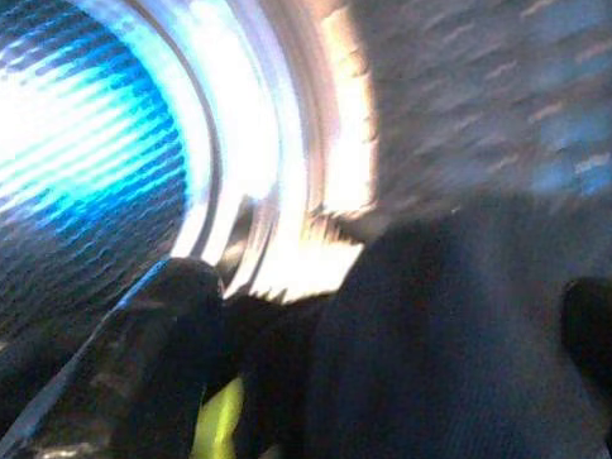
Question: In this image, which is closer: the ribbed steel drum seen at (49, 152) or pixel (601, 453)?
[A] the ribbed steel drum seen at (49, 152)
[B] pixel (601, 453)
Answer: B

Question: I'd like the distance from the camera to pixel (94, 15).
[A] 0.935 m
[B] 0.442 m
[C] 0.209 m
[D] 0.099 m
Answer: B

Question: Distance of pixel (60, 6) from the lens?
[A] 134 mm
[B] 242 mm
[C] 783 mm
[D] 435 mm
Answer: D

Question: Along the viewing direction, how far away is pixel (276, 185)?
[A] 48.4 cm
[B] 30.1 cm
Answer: A

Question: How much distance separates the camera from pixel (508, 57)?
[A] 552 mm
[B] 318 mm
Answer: B

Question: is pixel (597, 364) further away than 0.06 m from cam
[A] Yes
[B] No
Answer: A

